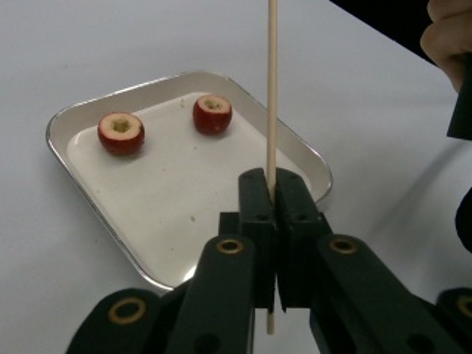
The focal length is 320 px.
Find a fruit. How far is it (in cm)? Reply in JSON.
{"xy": [120, 126], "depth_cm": 21.1}
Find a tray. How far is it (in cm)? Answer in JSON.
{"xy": [160, 192], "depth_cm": 20.2}
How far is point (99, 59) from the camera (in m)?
0.277
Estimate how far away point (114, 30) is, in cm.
31.1
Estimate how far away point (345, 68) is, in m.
0.377
